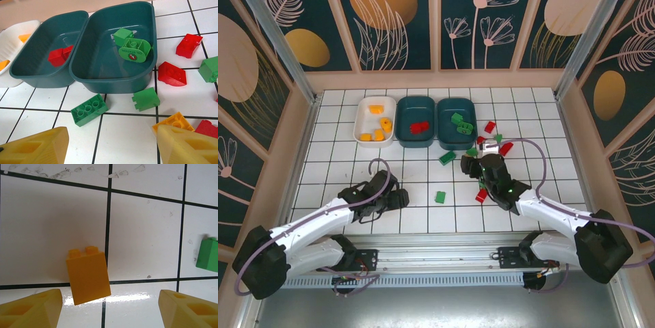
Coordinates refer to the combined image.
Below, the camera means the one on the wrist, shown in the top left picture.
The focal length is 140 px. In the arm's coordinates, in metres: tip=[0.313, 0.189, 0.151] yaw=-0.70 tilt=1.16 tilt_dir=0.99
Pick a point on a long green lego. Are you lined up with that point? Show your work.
Long green lego: pixel (89, 110)
Spot straight below the gripper: (136, 163)
Offset right in the image ≈ -0.076 m
Offset up in the image ≈ 0.089 m
Image right, in the arm's axes = (cos(yaw), sin(yaw)) = (cos(-0.70), sin(-0.70)) = (0.765, -0.644)
Image up, in the arm's axes = (-sin(yaw), cos(yaw)) = (0.644, 0.765)
Move = offset right × image right + offset up × image up = -0.076 × (0.765, -0.644) + 0.089 × (0.644, 0.765) = (-0.001, 0.117) m
Goal = tip + move = (0.313, 0.189) + (-0.001, 0.117) = (0.312, 0.306) m
Length of the move = √((-0.001)² + 0.117²) = 0.117 m
Lined up (within 0.02 m)? 0.117 ≥ 0.02, so no
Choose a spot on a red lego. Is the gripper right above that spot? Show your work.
Red lego: pixel (59, 56)
Spot straight below the gripper: (136, 163)
Offset right in the image ≈ -0.158 m
Offset up in the image ≈ 0.236 m
Image right, in the arm's axes = (cos(yaw), sin(yaw)) = (cos(-0.70), sin(-0.70)) = (0.765, -0.644)
Image up, in the arm's axes = (-sin(yaw), cos(yaw)) = (0.644, 0.765)
Move = offset right × image right + offset up × image up = -0.158 × (0.765, -0.644) + 0.236 × (0.644, 0.765) = (0.031, 0.282) m
Goal = tip + move = (0.313, 0.189) + (0.031, 0.282) = (0.344, 0.471) m
Length of the move = √(0.031² + 0.282²) = 0.284 m
Lined up (within 0.02 m)? 0.284 ≥ 0.02, so no
